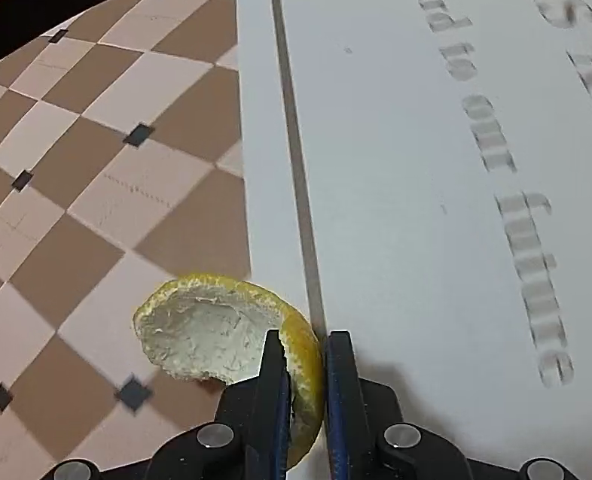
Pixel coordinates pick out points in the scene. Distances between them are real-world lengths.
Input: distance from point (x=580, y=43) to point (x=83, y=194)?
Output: The distance is about 9.8 in.
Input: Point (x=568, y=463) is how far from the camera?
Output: 4.7 in from the camera.
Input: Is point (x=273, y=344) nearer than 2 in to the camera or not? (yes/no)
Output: No
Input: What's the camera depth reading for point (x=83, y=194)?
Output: Maybe 8.5 in.
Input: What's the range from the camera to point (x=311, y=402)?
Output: Depth: 4.1 in.
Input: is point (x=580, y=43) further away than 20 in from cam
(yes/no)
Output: No
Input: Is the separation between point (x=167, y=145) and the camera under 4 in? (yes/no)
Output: No
